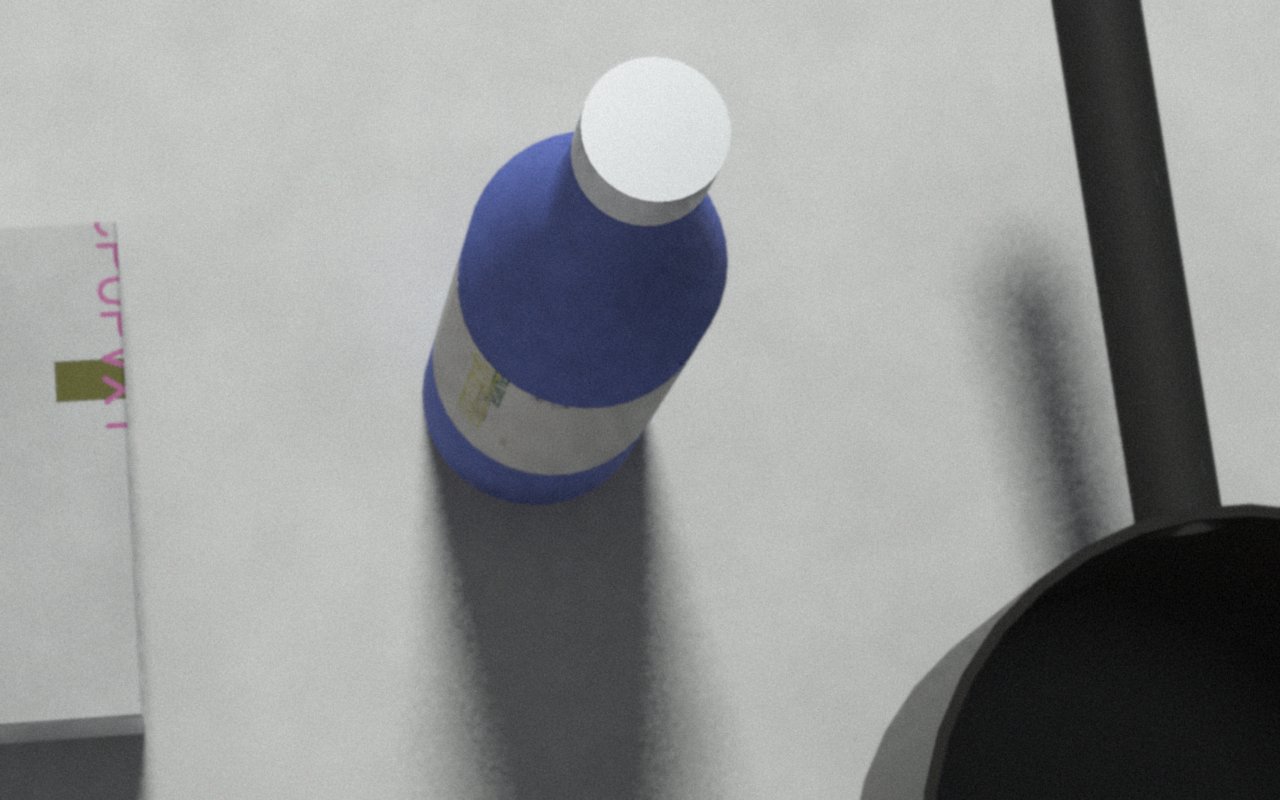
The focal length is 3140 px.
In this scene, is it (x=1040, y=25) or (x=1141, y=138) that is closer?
(x=1141, y=138)

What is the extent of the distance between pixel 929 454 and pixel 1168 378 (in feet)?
0.35

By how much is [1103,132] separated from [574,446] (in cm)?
15.0

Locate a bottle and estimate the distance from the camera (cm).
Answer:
(582,289), 67.5 cm

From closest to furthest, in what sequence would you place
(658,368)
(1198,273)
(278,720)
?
(658,368) < (278,720) < (1198,273)

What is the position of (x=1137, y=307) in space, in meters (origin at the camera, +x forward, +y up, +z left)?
(0.764, 0.023, -0.121)

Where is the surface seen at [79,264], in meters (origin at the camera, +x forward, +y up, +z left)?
(0.801, 0.035, 0.143)

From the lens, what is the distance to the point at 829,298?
862 mm

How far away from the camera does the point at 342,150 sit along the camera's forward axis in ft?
2.80

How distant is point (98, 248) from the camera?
31.61 inches

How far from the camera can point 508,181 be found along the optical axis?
2.291 feet

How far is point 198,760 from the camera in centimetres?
81.0

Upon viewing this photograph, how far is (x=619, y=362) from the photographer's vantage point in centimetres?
69.8

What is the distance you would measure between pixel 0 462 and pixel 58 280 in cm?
4.9

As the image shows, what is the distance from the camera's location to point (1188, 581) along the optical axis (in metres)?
0.84

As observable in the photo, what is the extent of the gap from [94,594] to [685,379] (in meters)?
0.17

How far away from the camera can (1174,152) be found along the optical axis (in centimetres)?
88.7

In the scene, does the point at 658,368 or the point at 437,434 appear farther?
the point at 437,434
